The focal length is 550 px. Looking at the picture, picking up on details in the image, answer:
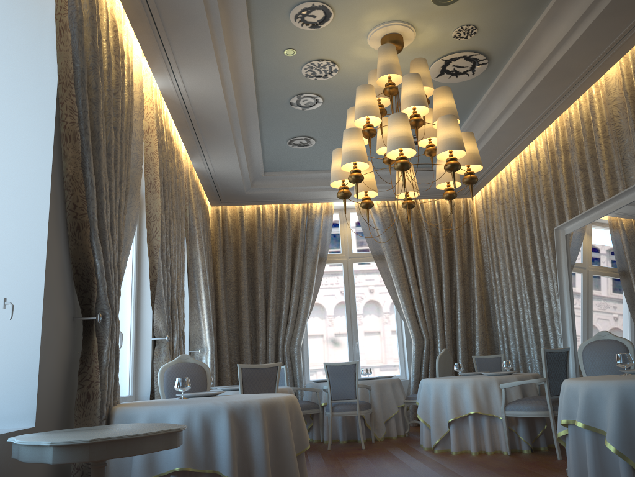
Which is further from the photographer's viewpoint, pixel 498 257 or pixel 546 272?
pixel 498 257

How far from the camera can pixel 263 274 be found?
9.92 m

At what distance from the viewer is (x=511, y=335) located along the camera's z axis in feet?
30.0

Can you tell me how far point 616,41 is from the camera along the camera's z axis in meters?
5.55

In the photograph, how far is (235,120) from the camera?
6920 mm

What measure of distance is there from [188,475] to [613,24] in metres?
5.39

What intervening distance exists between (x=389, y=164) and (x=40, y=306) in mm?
3660

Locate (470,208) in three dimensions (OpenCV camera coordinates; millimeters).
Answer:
(2913, -573, 10479)

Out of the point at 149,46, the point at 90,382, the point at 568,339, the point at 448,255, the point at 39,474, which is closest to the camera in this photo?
the point at 39,474

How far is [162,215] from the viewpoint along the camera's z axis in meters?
6.16

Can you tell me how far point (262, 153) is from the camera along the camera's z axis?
8538 mm

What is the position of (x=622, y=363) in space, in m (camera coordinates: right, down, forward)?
(2.38, 0.98, 4.30)

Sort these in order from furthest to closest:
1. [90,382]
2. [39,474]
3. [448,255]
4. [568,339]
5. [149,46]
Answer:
[448,255] → [568,339] → [149,46] → [90,382] → [39,474]

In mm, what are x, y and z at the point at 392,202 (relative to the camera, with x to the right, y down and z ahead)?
(1431, -677, 10443)

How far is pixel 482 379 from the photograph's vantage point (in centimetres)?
635

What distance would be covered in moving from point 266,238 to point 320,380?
3.08 m

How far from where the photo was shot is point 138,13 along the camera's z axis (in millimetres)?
4735

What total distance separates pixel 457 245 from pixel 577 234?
3618 millimetres

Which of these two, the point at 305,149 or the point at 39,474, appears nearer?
the point at 39,474

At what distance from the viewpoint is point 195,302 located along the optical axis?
8.43m

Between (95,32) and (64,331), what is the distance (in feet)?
7.15

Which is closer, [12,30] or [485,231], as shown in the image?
[12,30]

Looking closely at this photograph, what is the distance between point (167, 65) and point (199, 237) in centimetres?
329
